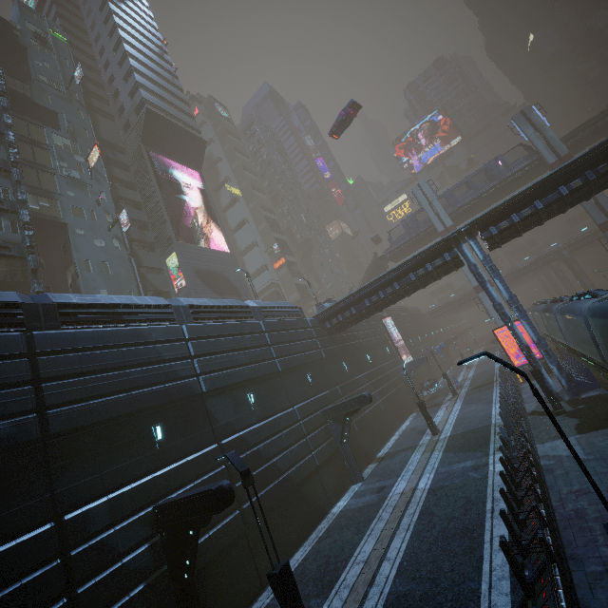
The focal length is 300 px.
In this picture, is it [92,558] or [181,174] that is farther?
[181,174]

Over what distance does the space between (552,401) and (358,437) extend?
489 inches

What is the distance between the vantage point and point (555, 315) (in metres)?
23.9

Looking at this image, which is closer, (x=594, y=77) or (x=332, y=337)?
(x=332, y=337)

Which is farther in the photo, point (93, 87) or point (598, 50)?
point (598, 50)

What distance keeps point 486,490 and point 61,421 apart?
15.9 metres

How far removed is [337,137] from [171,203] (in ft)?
106

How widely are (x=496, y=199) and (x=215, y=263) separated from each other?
40.4m

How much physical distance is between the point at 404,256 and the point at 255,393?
4060 centimetres

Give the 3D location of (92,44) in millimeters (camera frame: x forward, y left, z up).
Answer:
(45562, 31680, 38942)

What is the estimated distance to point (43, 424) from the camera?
9.66 m

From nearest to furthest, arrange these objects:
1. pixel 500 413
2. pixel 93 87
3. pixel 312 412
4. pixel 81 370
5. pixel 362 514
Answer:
pixel 81 370
pixel 362 514
pixel 500 413
pixel 312 412
pixel 93 87

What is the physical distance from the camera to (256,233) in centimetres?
6731

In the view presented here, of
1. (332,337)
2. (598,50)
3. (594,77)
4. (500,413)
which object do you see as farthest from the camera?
(594,77)

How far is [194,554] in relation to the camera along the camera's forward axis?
9.79 metres

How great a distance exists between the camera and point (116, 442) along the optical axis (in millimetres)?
10953

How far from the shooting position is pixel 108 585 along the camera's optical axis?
8883 millimetres

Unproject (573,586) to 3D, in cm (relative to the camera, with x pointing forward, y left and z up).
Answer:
(687, -608, -638)

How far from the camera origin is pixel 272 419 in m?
17.0

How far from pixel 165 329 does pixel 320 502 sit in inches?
498

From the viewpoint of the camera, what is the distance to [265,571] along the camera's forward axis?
41.9ft

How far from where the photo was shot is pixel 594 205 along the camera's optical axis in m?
34.5

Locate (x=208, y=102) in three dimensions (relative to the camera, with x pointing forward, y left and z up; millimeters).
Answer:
(78125, 24536, 51880)
